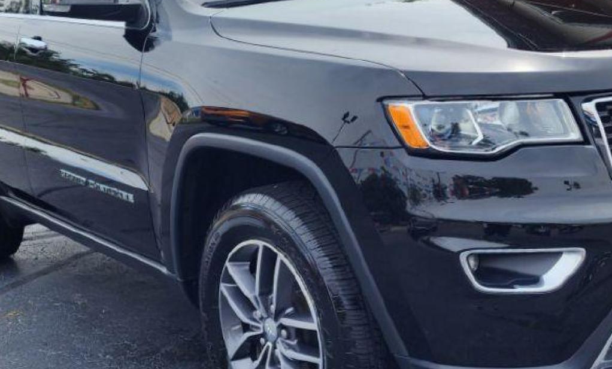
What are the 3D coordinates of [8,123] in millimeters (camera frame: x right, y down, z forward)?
(-1347, -279, 4401)

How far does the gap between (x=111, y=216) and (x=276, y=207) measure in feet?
3.91

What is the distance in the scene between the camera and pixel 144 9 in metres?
3.31

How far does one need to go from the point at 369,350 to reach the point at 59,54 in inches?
79.0

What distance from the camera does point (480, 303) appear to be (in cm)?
223

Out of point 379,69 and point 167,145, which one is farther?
point 167,145

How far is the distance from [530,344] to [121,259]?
1.92m

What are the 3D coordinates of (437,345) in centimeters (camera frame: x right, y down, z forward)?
(32, 40, 232)

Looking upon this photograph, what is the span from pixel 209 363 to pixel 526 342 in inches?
69.8

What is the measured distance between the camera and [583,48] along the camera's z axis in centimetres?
236

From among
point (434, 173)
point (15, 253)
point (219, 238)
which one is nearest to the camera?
point (434, 173)

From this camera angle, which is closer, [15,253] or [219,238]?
[219,238]

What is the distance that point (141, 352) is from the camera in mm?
3927

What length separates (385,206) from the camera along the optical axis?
7.61 feet

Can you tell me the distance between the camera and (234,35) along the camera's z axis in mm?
2938

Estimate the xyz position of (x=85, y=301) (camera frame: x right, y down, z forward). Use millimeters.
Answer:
(-1061, 566, 4688)

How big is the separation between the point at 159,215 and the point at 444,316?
4.24 ft

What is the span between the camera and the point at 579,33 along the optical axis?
2.50m

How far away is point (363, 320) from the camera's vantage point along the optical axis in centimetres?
248

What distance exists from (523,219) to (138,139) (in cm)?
159

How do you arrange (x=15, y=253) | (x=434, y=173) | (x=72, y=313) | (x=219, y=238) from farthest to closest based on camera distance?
(x=15, y=253) → (x=72, y=313) → (x=219, y=238) → (x=434, y=173)

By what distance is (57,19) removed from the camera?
3.95m

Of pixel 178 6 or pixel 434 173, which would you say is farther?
pixel 178 6
